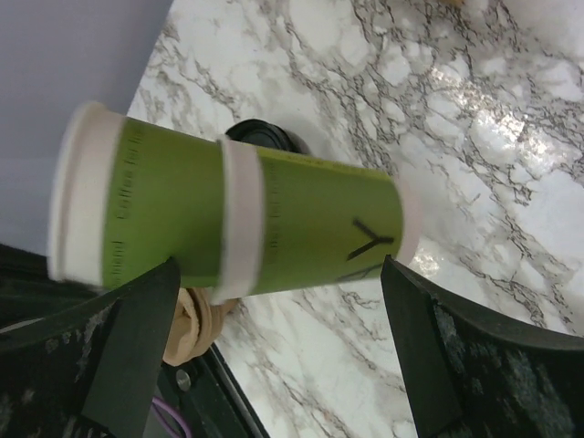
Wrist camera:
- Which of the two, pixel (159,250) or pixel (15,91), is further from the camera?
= pixel (15,91)
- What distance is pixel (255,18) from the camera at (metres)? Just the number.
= 0.356
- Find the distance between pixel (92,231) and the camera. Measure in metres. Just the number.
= 0.128
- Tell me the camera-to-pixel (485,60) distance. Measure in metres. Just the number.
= 0.240
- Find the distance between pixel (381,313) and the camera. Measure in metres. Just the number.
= 0.304
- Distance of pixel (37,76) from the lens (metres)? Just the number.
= 0.443
